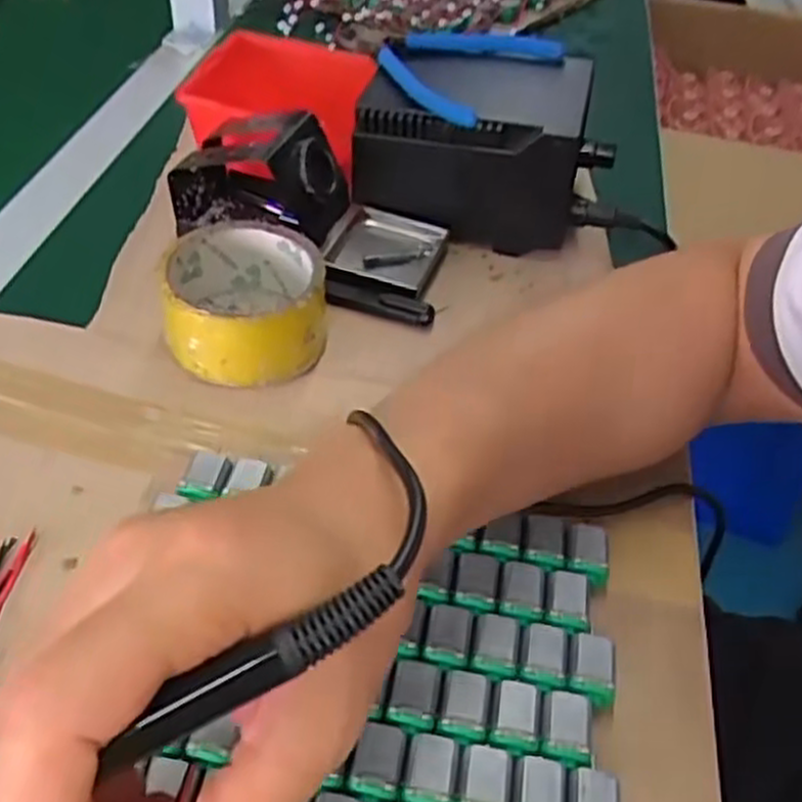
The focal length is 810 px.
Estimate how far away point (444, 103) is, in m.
0.528
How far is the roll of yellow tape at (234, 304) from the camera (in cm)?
44.0
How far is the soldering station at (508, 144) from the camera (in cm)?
53.7
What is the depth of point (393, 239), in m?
0.502
